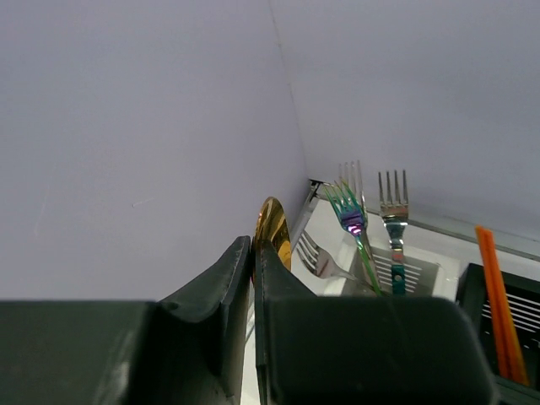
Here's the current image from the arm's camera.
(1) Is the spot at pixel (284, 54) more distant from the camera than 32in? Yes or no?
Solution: no
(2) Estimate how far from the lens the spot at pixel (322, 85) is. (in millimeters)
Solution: around 393mm
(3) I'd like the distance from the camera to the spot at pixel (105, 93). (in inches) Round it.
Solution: around 9in
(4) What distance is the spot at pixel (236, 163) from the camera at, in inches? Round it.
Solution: around 15in
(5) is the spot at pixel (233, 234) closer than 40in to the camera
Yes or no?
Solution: yes
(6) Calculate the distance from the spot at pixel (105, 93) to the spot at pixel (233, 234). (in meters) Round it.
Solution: around 0.23m
